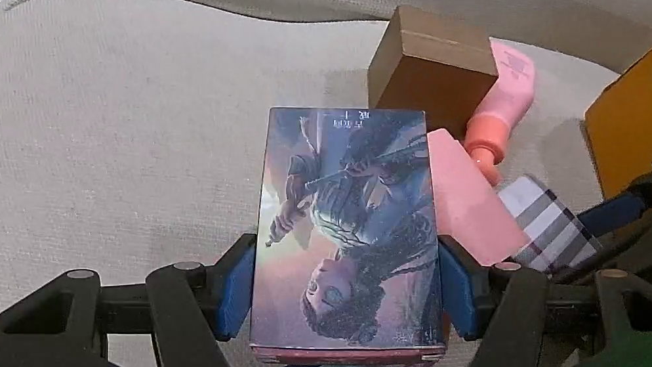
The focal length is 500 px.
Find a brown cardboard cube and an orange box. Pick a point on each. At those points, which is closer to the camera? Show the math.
Brown cardboard cube: pixel (434, 65), depth ≈ 24.6 cm
Orange box: pixel (645, 112), depth ≈ 27.4 cm
Comparison: 24.6 < 27.4
Answer: brown cardboard cube
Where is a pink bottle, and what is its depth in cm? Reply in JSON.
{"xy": [511, 97], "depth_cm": 27.8}
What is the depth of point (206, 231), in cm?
22.5
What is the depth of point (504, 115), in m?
0.274
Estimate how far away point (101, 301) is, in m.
0.084
